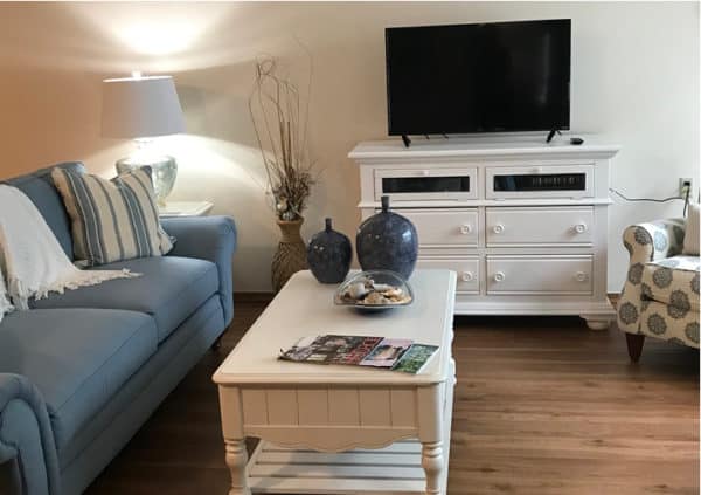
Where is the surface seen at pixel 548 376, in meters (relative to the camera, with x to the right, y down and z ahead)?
(0.80, 0.52, 3.46)

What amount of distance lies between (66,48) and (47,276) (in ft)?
6.33

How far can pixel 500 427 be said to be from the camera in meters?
3.01

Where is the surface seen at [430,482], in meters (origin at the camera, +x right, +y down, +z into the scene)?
(0.22, 0.64, 2.33)

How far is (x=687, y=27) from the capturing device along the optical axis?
13.4ft

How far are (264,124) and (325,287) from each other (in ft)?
5.54

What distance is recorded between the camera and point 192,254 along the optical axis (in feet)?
12.1

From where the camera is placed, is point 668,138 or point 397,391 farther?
point 668,138

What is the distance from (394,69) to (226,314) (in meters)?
1.38

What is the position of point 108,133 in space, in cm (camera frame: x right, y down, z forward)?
(-117, -55, 416)

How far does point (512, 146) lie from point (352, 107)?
920 mm

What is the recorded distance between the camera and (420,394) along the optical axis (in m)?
2.26

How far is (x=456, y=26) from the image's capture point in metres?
3.96

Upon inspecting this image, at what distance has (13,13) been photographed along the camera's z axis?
464 centimetres

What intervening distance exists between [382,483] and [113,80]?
8.50ft

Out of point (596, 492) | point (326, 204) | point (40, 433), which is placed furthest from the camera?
point (326, 204)

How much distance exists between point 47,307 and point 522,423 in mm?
1725

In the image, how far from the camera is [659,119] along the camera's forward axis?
4.19 metres

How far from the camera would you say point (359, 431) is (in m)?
2.33

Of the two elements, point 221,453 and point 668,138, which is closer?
point 221,453

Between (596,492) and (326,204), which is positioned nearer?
(596,492)

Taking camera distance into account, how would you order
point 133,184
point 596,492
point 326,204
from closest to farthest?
point 596,492 → point 133,184 → point 326,204

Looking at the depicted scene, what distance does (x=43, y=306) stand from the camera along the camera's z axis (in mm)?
3039
